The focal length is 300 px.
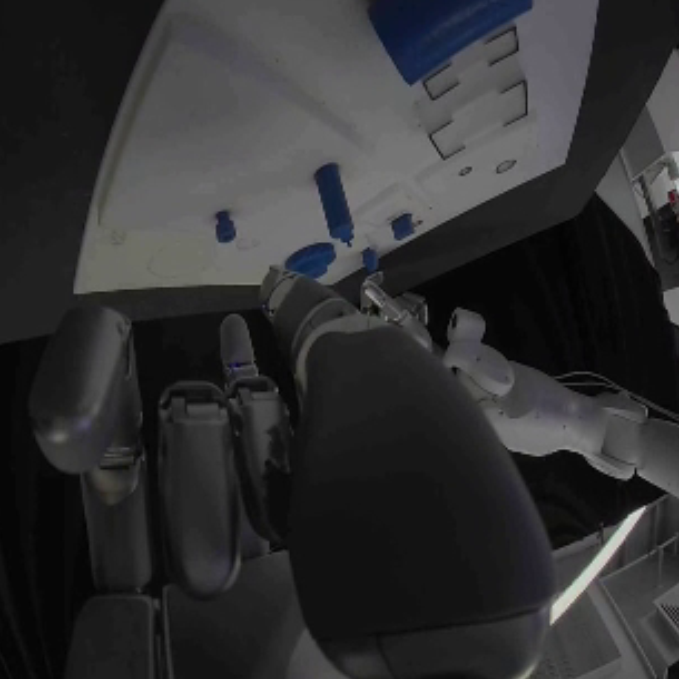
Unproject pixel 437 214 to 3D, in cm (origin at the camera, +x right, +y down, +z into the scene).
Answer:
(12.0, -12.3, 34.8)

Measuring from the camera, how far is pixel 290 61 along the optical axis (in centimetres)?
11.2

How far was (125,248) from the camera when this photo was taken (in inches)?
7.13

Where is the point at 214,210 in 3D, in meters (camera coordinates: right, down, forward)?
(-0.077, -0.066, 0.173)

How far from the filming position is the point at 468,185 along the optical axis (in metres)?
0.291

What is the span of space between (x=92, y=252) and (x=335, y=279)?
1.196 feet

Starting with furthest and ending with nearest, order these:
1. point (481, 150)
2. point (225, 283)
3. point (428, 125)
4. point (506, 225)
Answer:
point (506, 225), point (225, 283), point (481, 150), point (428, 125)

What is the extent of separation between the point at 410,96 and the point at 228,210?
126mm

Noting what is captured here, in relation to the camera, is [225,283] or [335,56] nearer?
[335,56]

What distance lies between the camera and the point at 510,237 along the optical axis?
0.611 meters

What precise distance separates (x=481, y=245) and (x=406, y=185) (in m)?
0.438

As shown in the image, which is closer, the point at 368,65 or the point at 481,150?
the point at 368,65

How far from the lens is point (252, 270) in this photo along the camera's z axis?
1.055 feet

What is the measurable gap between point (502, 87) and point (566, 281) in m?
1.349

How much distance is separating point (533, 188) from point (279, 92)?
384 millimetres

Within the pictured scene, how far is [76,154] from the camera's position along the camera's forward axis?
102 millimetres

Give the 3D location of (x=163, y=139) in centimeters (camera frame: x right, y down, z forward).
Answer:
(-7.5, -7.2, 10.7)

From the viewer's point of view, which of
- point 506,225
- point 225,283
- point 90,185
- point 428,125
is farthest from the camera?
point 506,225

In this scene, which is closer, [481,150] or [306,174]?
[306,174]

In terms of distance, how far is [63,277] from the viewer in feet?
0.554

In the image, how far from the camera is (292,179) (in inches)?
7.01

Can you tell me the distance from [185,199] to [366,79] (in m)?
0.110

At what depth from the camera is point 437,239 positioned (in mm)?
466
